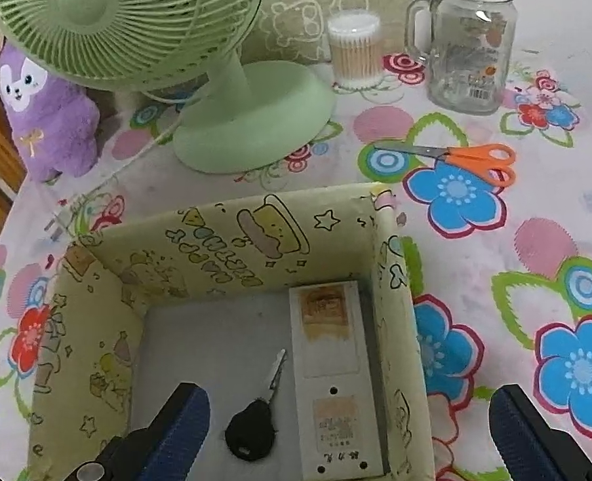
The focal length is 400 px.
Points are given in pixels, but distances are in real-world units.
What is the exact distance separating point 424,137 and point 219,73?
0.20 metres

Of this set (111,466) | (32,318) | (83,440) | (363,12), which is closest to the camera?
(111,466)

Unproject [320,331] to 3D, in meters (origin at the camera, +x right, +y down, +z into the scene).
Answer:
(0.014, 0.054, 0.236)

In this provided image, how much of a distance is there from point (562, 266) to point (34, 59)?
1.464ft

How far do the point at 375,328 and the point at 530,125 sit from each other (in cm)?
27.0

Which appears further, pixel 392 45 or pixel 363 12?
pixel 392 45

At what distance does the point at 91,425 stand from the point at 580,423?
30.4cm

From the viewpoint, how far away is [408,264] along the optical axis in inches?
11.09

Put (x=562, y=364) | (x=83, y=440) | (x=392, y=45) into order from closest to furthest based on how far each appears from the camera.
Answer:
(x=83, y=440) < (x=562, y=364) < (x=392, y=45)

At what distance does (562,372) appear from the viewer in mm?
210

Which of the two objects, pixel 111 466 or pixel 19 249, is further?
pixel 19 249

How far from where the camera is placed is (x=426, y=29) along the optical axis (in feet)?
1.14

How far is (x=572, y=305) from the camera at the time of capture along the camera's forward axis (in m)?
0.23

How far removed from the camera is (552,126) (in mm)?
335

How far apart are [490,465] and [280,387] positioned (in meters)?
0.14

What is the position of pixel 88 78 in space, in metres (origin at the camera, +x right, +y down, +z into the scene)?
(-0.158, -0.124, 0.259)

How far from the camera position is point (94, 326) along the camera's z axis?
0.766 feet

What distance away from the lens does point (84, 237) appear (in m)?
0.23

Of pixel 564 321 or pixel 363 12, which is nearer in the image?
pixel 564 321

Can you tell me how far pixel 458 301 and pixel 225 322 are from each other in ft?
0.53

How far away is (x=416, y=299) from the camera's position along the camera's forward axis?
26.5 cm

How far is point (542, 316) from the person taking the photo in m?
0.24

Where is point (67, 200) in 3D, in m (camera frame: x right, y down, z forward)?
(-0.273, -0.053, 0.425)
